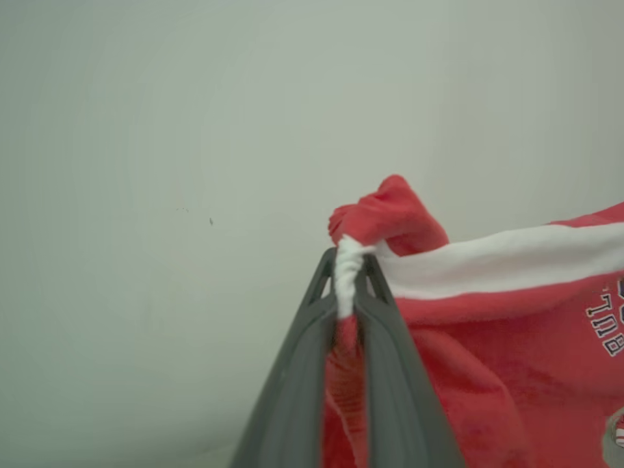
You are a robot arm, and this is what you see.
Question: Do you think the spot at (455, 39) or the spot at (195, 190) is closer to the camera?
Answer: The spot at (195, 190)

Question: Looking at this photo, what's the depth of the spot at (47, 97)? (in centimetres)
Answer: ~32.5 centimeters

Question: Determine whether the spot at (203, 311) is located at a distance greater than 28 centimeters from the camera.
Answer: Yes

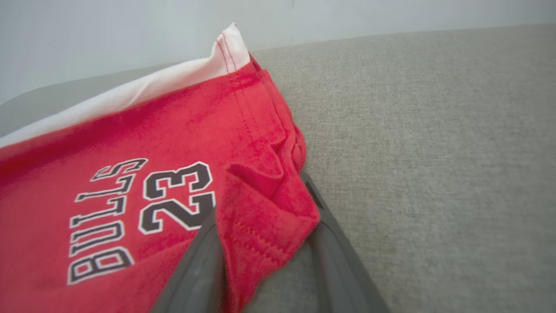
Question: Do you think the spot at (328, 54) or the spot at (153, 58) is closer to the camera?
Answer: The spot at (328, 54)

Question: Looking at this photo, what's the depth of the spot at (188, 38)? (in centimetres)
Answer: ~35.1 centimeters

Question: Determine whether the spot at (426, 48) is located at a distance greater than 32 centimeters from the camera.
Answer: No

